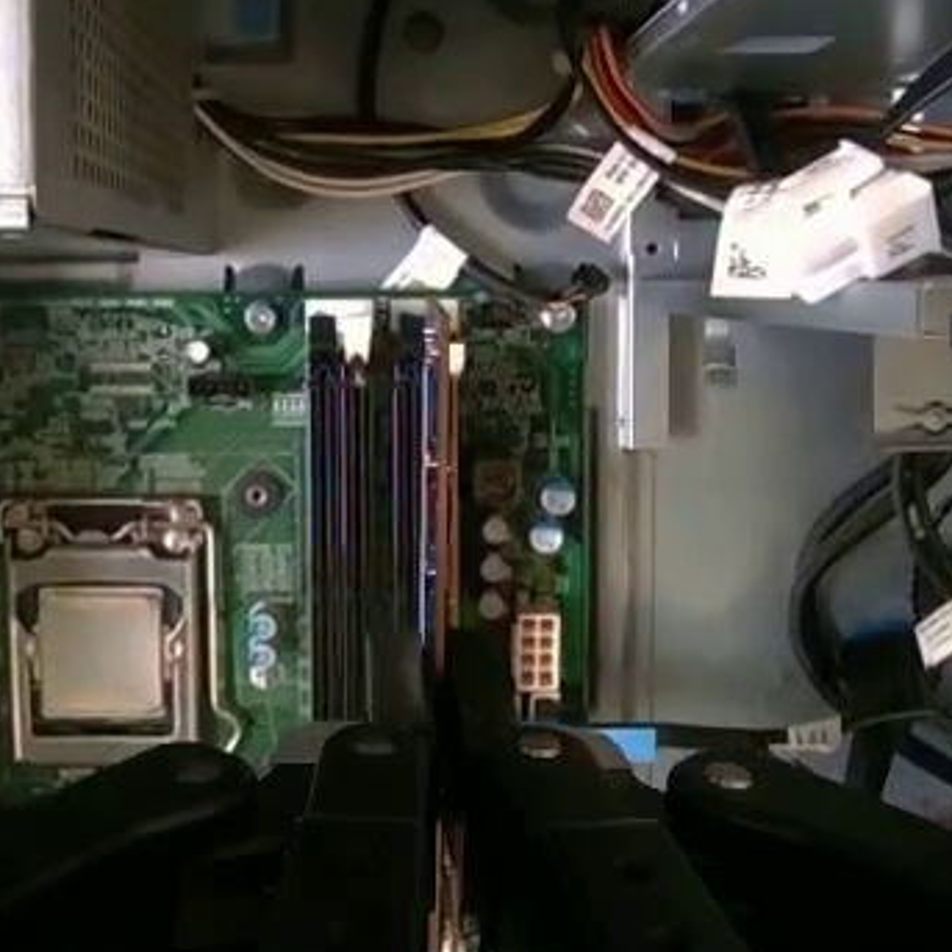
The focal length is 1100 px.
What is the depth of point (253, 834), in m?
0.11
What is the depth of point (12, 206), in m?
0.12
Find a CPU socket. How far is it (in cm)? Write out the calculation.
Location: (109, 587)
Opposite edges: (12, 632), (206, 632)
Apparent size = 206 - 12 = 194 px
Physical size ~ 4.7 cm
Distance = focal length * physical size / apparent size = 1100 * 4.7 / 194 = 26.6 cm
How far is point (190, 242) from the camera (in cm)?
24.1
